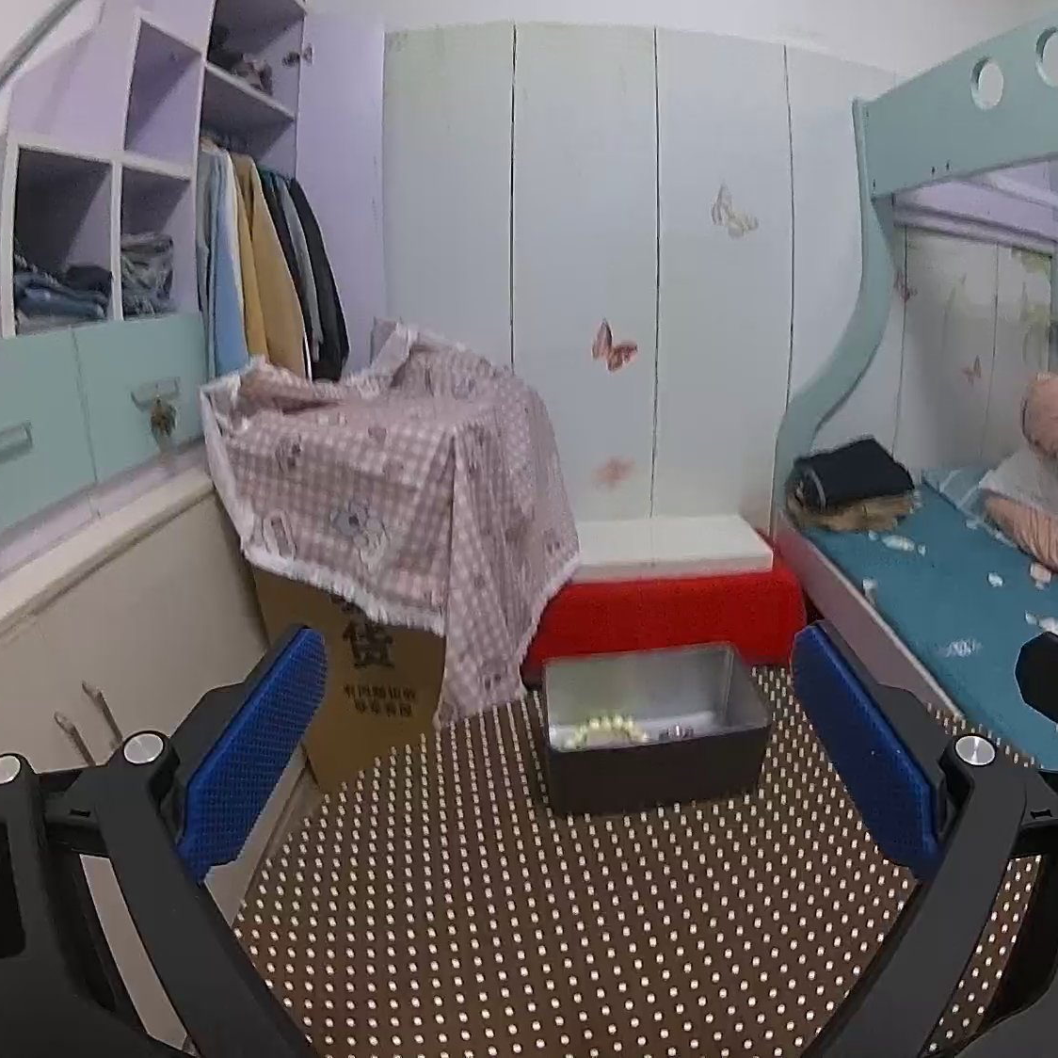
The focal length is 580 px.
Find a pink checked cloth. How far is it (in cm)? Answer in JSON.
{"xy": [407, 486], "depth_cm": 86.9}
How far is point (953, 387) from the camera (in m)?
1.624
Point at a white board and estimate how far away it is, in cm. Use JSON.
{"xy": [585, 83], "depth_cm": 139.1}
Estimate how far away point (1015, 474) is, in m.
1.293
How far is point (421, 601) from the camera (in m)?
0.879
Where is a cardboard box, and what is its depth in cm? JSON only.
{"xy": [385, 668], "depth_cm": 101.6}
